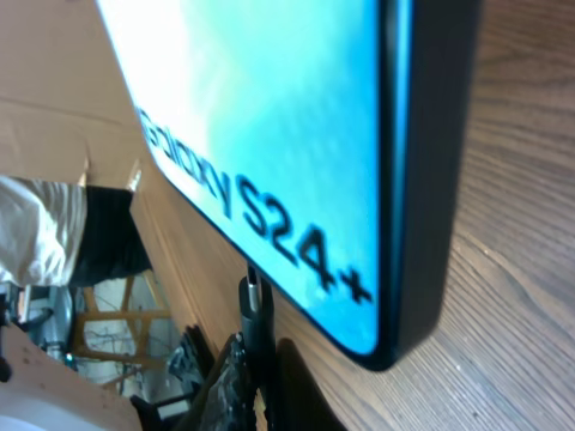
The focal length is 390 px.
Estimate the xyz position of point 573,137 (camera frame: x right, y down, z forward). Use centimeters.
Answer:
(17.2, -4.7, 24.0)

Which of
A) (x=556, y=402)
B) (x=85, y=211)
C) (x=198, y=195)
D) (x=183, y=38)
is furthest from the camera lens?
(x=85, y=211)

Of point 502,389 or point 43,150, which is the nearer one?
point 502,389

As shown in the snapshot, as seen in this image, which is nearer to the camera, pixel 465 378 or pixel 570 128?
pixel 570 128

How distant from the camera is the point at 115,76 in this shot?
729 millimetres

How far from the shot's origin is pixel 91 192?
3.447 ft

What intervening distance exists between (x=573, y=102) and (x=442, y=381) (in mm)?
209

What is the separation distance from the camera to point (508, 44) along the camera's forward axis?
271 millimetres

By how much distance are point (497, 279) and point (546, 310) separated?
3.3 centimetres

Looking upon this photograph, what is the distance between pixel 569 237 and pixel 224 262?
1.352ft

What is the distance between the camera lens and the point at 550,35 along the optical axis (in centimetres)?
25.2

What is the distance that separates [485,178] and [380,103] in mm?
285

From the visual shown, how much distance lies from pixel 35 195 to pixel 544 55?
110.9 cm

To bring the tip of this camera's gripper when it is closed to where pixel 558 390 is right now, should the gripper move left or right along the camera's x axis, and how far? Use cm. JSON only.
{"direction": "right", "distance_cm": 16.8}

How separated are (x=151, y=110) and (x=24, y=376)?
0.939 feet

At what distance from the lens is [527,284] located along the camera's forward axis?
25.5 centimetres

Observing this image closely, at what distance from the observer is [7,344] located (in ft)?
0.830

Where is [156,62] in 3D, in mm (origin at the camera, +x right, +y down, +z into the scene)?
(-20, -24, 59)

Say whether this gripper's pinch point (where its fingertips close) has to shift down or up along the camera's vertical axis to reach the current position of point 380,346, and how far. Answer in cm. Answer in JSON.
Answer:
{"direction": "up", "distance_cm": 2.1}

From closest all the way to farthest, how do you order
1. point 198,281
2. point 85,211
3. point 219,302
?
point 219,302 < point 198,281 < point 85,211

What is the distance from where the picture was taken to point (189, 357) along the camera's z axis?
0.564 metres

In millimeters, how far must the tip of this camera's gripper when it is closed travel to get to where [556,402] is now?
235

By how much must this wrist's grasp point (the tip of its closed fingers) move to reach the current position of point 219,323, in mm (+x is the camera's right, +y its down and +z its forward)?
(-93, 121, 459)

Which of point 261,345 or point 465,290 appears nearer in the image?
point 261,345

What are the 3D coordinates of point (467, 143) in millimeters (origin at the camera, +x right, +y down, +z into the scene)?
(132, -53, 290)

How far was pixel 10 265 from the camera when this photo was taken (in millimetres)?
949

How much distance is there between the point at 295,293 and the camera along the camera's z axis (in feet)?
0.167
